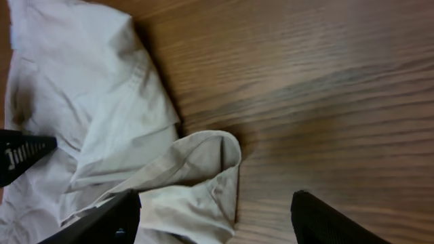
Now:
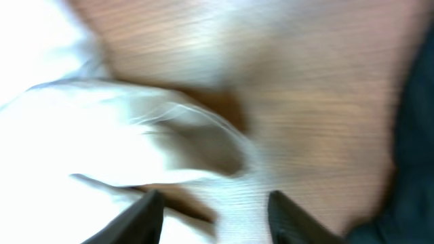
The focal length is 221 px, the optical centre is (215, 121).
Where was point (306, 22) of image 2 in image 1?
[416, 160]
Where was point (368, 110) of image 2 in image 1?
out of view
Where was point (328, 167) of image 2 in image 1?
out of view
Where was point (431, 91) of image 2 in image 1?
out of view
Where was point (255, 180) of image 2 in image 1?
out of view
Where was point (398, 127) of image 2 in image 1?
out of view
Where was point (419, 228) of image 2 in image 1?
out of view
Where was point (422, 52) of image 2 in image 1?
out of view
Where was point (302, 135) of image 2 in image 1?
out of view
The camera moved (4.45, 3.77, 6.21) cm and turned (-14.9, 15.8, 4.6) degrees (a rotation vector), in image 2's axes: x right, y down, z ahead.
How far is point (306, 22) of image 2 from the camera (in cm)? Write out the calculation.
Match in image 1: (416, 160)
Lens distortion: small
Without the rotation = (416, 160) rotated by (14.9, -15.8, -4.6) degrees = (325, 89)
Parallax in y = 89 - 22 = 67 px
Pixels from centre = 89 - 121 = -32 px
Depth = (focal length · move down - pixels from centre · move ahead) / parallax = (221 · 3.77 - (-32) · 6.21) / 67 = (833.17 - (-198.72)) / 67 = 1031.89 / 67 = 15.4 cm
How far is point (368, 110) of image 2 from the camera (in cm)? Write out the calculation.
Match in image 1: out of view, so can't triangulate
Depth ≈ 16.6 cm
